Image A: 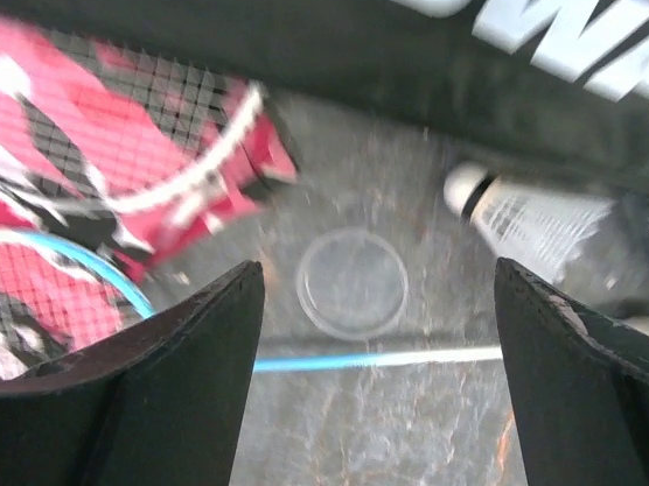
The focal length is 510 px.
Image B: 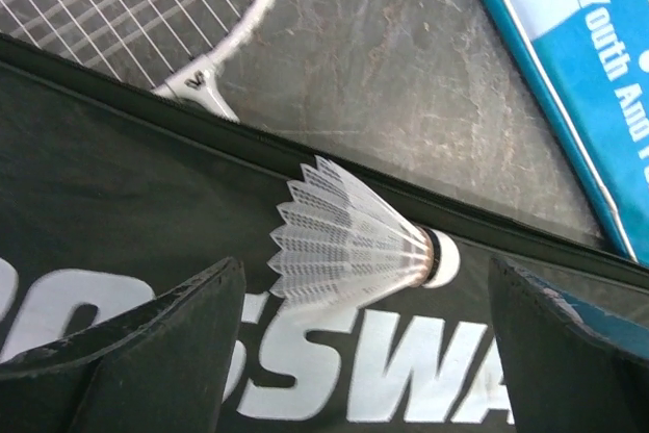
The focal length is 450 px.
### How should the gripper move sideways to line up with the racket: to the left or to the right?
left

